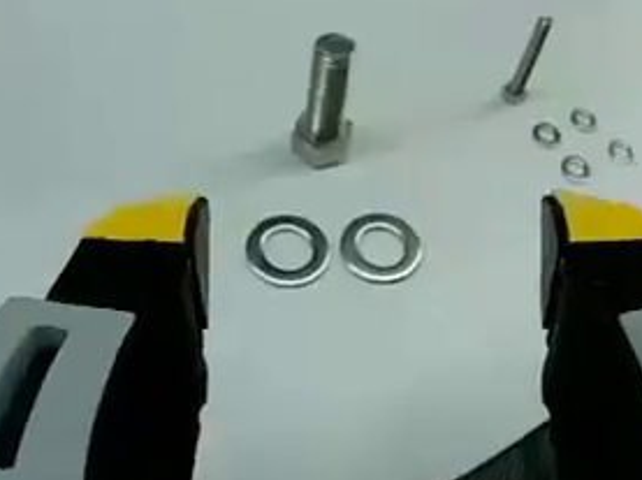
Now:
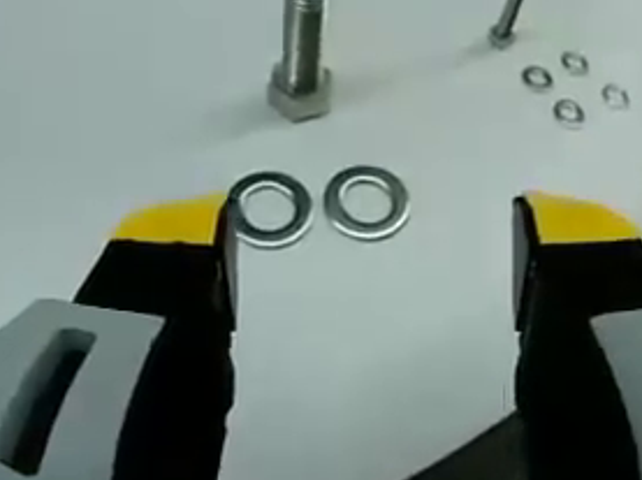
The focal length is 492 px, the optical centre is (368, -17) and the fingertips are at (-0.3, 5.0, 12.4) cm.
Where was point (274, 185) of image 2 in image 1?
[293, 228]
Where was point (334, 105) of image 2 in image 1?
[353, 154]
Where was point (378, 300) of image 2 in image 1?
[389, 338]
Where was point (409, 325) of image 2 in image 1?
[416, 362]
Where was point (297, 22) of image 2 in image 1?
[324, 76]
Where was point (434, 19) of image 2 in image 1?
[451, 76]
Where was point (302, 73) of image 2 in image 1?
[324, 123]
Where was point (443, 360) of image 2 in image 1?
[450, 391]
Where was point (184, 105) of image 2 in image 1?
[208, 147]
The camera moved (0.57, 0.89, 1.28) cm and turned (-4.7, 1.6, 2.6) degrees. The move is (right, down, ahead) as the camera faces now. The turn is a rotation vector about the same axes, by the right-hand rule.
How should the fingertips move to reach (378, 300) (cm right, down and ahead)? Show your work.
Match in image 1: (389, 338)
Lens distortion: too large to triangulate
Estimated depth ~ 15.9 cm
Right of the camera ~ 0.4 cm
Down from the camera ~ 12.0 cm
Offset = (right, down, depth) - fingertips = (0.4, 12.0, 15.9) - (-0.3, 5.0, 12.4) = (0.7, 7.0, 3.5) cm
Would the fingertips close on that exact spot? no
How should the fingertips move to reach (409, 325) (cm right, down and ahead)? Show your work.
Match in image 1: (416, 362)
Lens distortion: too large to triangulate
Estimated depth ~ 15.1 cm
Right of the camera ~ 1.5 cm
Down from the camera ~ 12.8 cm
Offset = (right, down, depth) - fingertips = (1.5, 12.8, 15.1) - (-0.3, 5.0, 12.4) = (1.8, 7.8, 2.7) cm
Would the fingertips close on that exact spot? no
